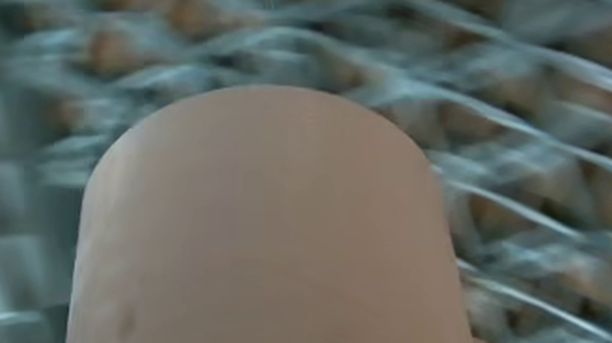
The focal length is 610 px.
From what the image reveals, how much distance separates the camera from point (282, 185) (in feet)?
0.290

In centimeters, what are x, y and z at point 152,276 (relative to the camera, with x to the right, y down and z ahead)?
(-2.2, 1.5, 8.3)

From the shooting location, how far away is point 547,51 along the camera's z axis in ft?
1.021

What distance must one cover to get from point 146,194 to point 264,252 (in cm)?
2.3

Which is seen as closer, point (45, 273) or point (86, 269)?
point (86, 269)

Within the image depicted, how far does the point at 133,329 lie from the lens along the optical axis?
0.079 metres

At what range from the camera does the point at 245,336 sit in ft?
0.243

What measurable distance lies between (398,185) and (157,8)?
0.282m

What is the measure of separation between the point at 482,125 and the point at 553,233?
0.063 m

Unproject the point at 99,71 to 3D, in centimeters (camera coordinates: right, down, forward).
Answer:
(-11.9, -5.7, 34.6)

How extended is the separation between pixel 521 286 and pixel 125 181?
0.843 feet

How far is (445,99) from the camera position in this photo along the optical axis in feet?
1.042

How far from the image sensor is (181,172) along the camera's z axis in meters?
0.091

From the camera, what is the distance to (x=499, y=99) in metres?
0.314

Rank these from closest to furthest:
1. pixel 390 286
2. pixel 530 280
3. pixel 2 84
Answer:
1. pixel 390 286
2. pixel 530 280
3. pixel 2 84

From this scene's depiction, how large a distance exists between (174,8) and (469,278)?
8.54 inches

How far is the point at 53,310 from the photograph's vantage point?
1.010 ft

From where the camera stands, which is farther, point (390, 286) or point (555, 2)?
point (555, 2)

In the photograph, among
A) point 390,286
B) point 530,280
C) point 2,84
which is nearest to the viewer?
point 390,286

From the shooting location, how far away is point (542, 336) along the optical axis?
304 millimetres

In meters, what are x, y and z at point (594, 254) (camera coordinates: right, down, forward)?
(0.140, 0.041, 0.303)

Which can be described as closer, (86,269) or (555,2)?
(86,269)

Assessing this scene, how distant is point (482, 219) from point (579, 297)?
0.060m
